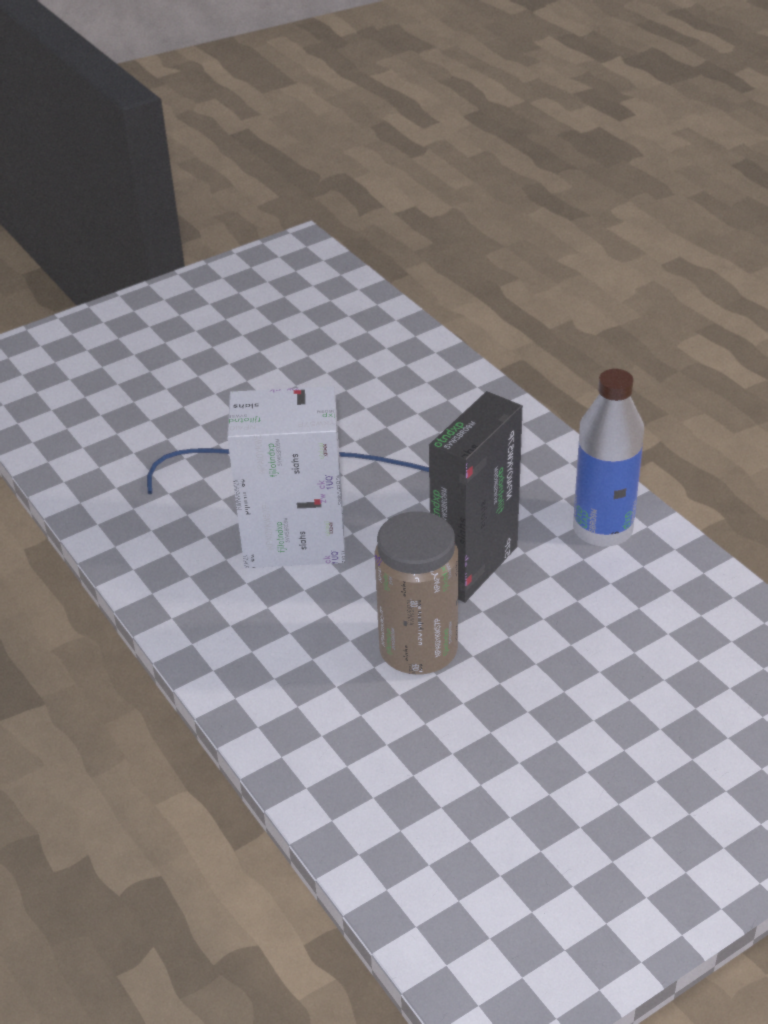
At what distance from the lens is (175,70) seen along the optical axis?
3.638m

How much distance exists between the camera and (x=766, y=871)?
44.68 inches

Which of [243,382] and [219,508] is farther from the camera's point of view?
[243,382]

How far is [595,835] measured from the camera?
1164mm

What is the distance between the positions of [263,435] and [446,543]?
19.7 centimetres

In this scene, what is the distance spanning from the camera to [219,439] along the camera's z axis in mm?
1548

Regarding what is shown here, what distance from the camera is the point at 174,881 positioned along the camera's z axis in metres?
1.894

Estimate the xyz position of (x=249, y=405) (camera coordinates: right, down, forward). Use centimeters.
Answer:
(-12.0, -9.5, 132.8)

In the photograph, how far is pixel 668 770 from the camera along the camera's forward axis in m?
1.209

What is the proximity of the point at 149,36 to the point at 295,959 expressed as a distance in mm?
2578

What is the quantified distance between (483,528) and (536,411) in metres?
0.275

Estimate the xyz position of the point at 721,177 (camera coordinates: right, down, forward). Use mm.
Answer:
(716, -710, 3169)

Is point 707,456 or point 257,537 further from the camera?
point 707,456

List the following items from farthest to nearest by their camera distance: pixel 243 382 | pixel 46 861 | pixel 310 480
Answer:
pixel 46 861, pixel 243 382, pixel 310 480

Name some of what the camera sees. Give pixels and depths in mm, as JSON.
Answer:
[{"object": "box", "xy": [287, 476], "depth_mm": 1329}]

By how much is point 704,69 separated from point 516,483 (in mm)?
2511

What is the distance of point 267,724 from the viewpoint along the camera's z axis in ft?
4.130

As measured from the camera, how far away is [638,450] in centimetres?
134.5
